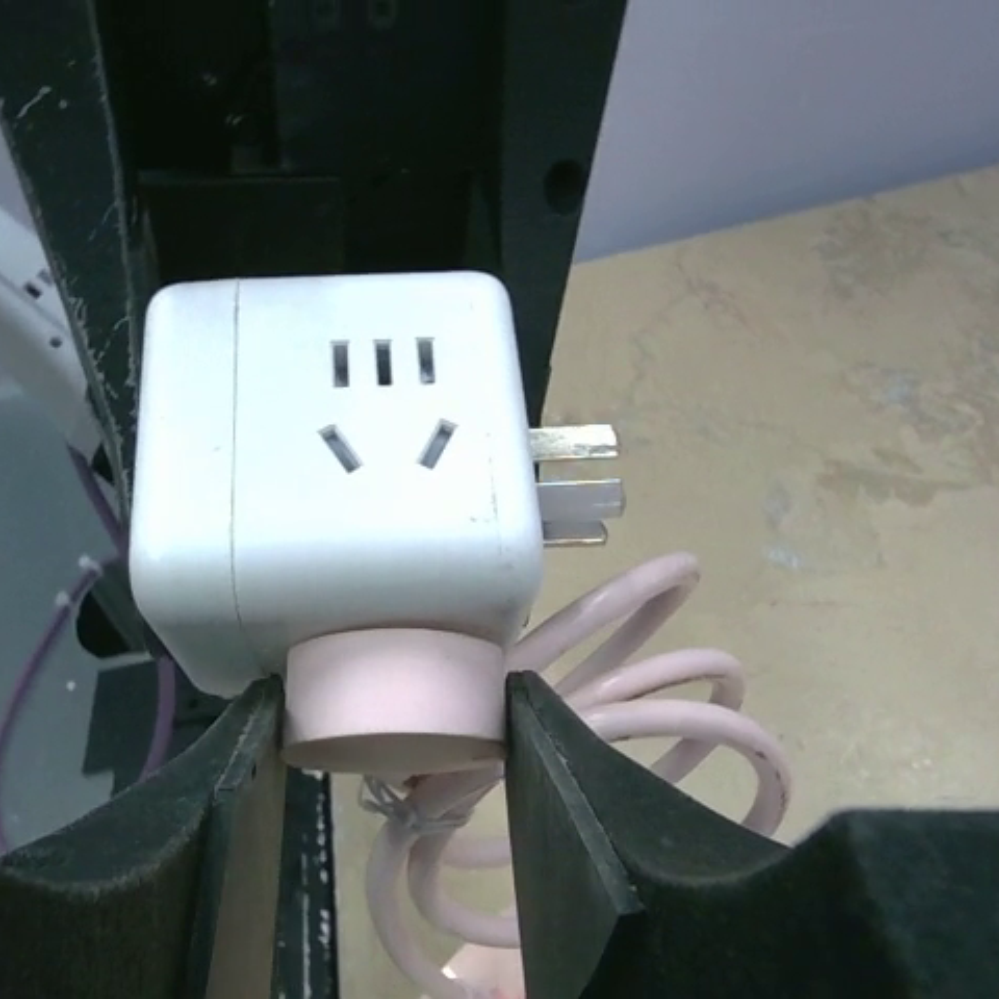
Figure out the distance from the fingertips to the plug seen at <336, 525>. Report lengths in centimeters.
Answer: Around 3.5 centimeters to the plug seen at <336, 525>.
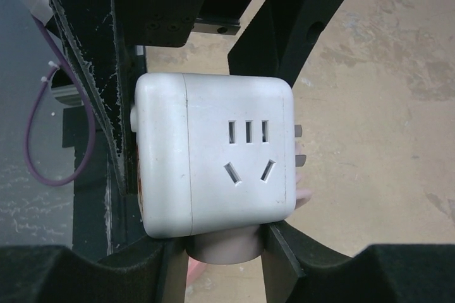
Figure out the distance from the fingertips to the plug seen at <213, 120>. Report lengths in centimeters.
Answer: Around 6.7 centimeters to the plug seen at <213, 120>.
